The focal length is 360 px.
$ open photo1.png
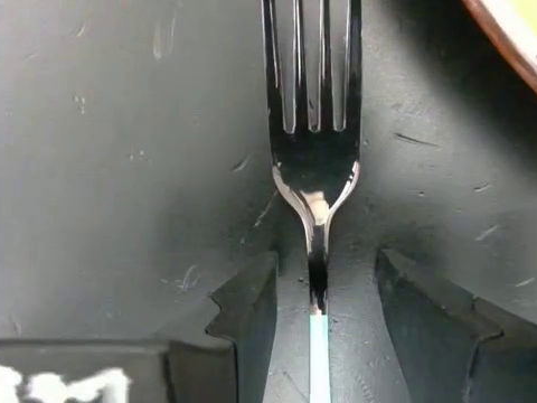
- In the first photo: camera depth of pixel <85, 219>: 12 cm
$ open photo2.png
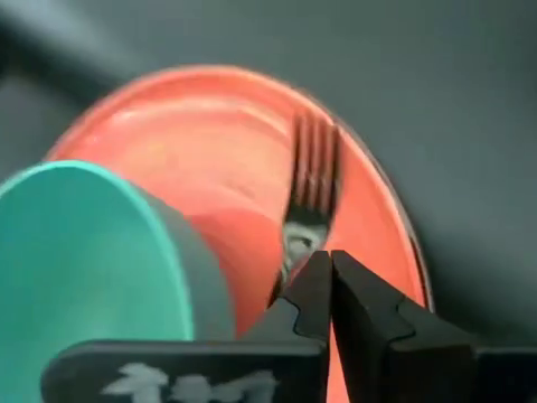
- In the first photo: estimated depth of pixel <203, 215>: 11 cm
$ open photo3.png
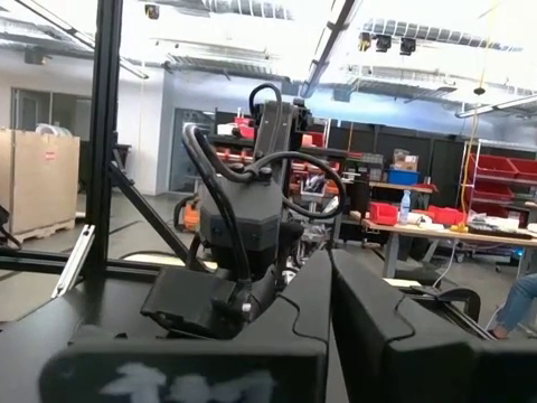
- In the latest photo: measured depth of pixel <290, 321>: 6 cm
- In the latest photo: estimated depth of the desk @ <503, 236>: 229 cm
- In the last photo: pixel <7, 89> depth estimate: 476 cm
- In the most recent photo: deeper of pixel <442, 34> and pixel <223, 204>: Pixel <442, 34>
